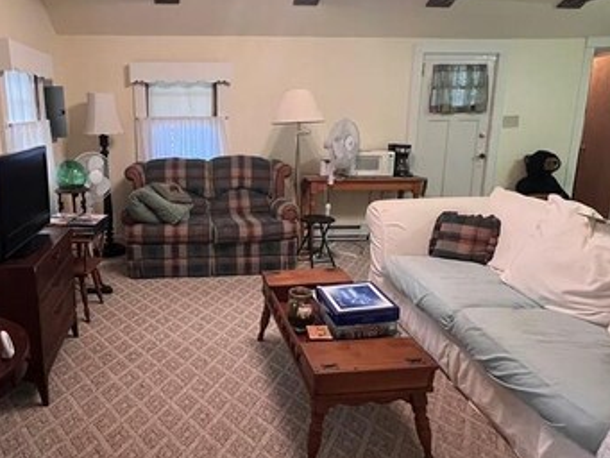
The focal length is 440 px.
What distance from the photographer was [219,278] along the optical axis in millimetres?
3682

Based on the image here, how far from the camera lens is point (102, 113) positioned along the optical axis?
3684mm

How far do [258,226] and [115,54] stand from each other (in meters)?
2.30

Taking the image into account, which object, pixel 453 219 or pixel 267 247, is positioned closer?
pixel 453 219

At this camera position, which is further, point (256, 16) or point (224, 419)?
point (256, 16)

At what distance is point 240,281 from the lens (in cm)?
364

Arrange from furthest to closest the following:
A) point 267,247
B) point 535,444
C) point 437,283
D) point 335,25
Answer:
point 335,25
point 267,247
point 437,283
point 535,444

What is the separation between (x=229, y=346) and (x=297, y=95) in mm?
2547

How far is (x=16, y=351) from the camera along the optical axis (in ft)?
4.04

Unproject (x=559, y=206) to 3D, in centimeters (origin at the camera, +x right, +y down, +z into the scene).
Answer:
(131, -14, 275)

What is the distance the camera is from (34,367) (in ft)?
6.29

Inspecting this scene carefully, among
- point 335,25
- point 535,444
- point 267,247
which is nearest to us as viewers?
point 535,444

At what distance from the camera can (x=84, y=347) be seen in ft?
8.01

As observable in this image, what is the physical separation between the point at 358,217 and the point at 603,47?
10.5ft

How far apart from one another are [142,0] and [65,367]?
3201 mm

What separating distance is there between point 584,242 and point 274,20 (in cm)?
322

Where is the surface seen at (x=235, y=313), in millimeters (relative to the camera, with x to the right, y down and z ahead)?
(-522, 581, 3059)

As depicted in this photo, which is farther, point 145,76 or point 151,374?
point 145,76

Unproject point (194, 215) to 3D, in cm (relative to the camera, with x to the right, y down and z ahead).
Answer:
(-103, -13, 383)

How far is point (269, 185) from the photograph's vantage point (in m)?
4.38

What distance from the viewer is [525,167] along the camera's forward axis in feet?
18.7

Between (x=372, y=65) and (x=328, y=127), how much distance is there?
80cm

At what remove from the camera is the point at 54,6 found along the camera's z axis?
353cm
